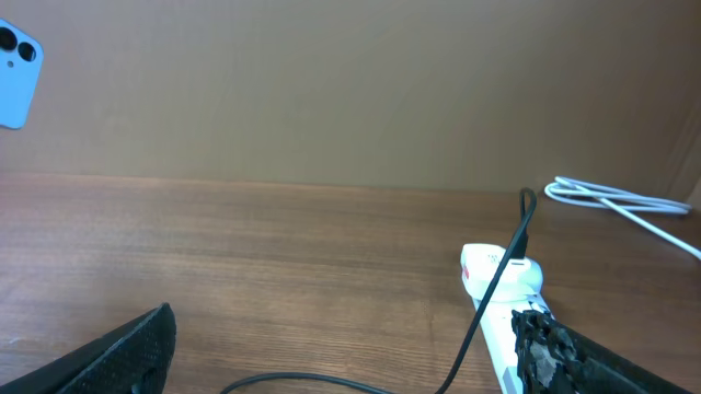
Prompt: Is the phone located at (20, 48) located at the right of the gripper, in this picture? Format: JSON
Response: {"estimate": false}

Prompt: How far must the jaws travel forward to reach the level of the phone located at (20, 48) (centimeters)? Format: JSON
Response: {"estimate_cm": 19.6}

